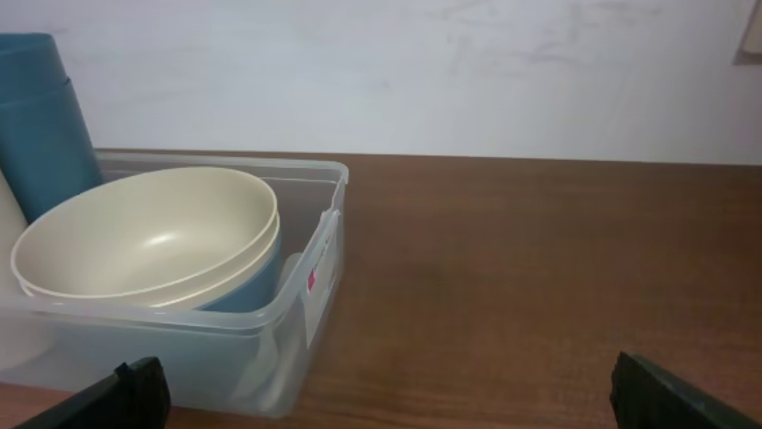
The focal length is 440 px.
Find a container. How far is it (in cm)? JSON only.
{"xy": [234, 356], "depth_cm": 23.5}
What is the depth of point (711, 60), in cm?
51.1
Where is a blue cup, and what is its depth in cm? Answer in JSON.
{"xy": [35, 133], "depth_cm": 30.8}
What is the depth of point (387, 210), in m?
0.49
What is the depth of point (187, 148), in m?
0.67
